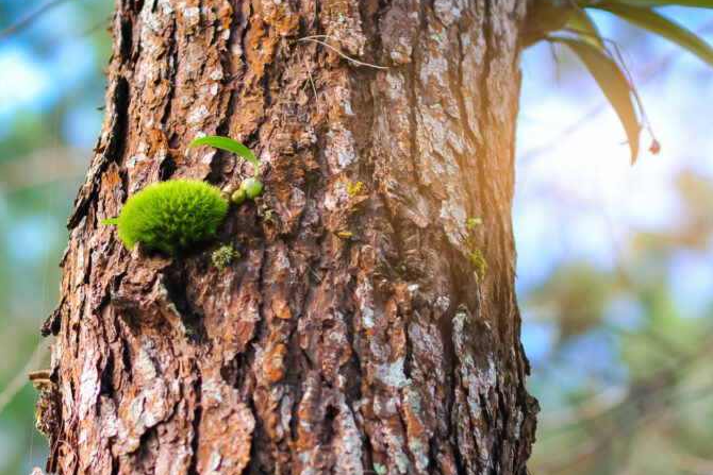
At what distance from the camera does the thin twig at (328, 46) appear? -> 53.7 cm
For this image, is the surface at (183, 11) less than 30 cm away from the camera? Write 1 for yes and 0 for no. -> 0
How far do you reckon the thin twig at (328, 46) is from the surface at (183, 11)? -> 9.5 cm
